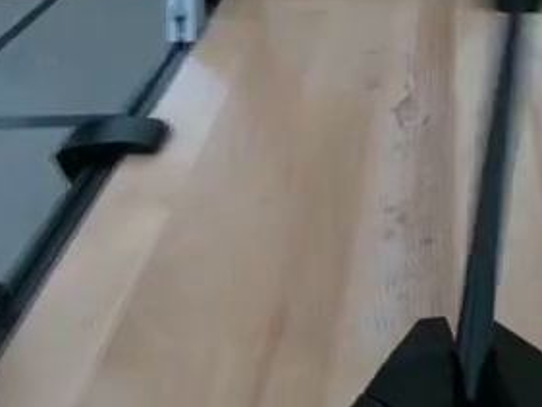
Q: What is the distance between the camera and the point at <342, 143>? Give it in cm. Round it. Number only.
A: 34
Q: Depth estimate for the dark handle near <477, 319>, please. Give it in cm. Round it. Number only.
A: 9
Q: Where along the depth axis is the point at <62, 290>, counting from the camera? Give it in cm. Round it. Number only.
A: 29
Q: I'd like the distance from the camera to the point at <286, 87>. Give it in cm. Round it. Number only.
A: 39
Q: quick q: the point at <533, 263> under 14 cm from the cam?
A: no
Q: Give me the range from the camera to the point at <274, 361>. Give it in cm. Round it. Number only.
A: 24
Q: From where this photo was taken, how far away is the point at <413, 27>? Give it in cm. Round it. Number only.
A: 42
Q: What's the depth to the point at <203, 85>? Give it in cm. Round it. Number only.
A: 42
